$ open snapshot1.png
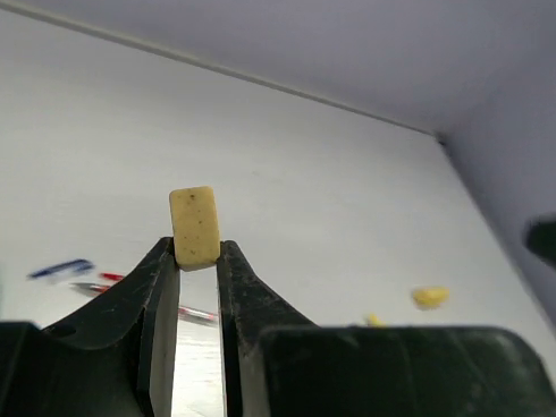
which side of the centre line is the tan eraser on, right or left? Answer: left
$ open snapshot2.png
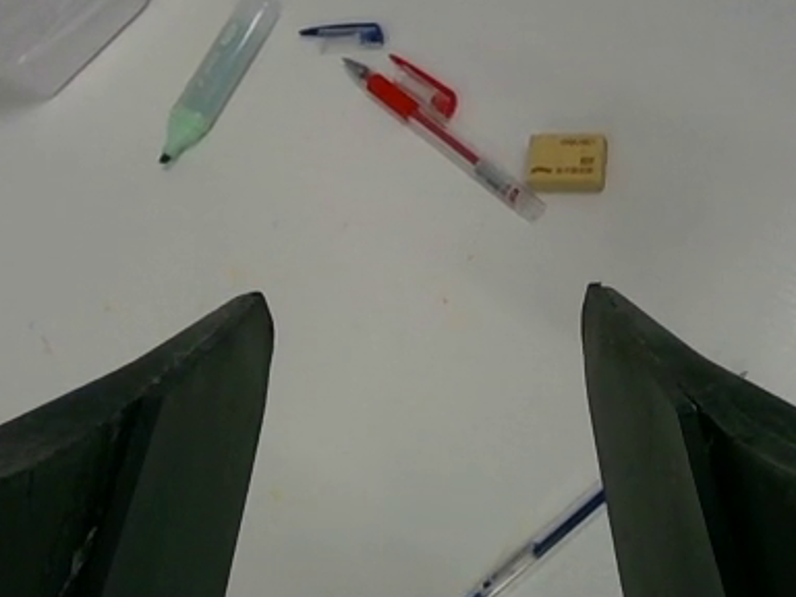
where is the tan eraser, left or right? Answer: right
